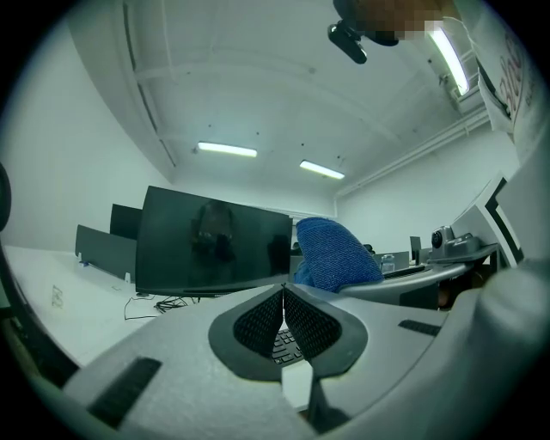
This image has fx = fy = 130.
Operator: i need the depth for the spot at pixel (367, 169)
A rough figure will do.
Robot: Close to 307 cm.
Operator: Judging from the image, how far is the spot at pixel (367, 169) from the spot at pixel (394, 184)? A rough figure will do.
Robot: 92 cm
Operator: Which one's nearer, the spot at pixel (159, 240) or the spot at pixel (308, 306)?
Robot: It's the spot at pixel (308, 306).
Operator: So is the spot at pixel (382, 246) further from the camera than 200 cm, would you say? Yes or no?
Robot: Yes
